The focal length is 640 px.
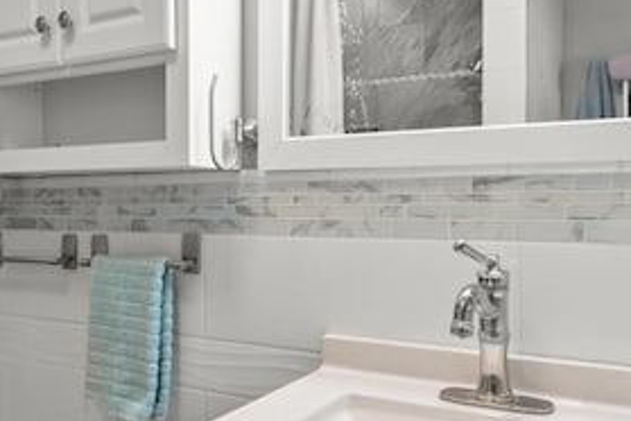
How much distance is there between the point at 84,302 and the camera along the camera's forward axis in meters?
1.47

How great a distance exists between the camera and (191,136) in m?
1.14

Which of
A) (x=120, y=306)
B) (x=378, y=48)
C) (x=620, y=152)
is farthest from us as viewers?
(x=120, y=306)

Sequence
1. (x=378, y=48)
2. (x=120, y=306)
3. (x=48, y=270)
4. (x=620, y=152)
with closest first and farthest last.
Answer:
(x=620, y=152), (x=378, y=48), (x=120, y=306), (x=48, y=270)

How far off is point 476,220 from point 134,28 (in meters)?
0.70

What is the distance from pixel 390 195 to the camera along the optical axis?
3.54ft

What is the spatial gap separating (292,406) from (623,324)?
0.48 metres

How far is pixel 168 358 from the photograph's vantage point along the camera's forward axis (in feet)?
4.15

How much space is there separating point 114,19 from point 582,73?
2.76 ft

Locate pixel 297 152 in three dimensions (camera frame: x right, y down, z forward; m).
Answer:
(-0.03, -0.11, 1.14)

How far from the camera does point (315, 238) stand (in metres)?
1.15

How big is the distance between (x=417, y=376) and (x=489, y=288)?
0.71 feet

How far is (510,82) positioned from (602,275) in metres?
0.32

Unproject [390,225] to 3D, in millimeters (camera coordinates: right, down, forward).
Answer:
(131, 23, 1079)

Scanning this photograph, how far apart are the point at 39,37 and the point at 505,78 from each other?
3.07ft

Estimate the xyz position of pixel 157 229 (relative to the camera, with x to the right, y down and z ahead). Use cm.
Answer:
(-32, 4, 136)

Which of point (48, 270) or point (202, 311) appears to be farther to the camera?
point (48, 270)

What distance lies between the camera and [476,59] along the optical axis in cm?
98

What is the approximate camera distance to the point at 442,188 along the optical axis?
1.03 meters

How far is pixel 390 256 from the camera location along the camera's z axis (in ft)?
3.51

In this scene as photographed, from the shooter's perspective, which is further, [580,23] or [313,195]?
[313,195]

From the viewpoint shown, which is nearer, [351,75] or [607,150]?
[607,150]

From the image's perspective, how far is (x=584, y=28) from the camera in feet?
2.94
